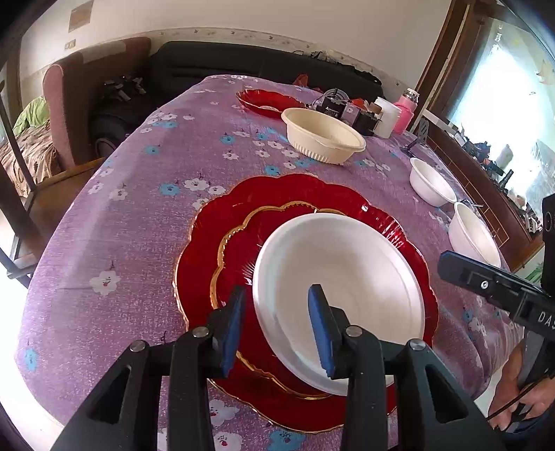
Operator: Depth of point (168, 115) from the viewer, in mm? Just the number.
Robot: 303
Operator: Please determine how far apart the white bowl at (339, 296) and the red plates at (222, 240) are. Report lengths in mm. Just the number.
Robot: 96
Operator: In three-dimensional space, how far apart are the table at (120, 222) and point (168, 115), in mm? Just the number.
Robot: 244
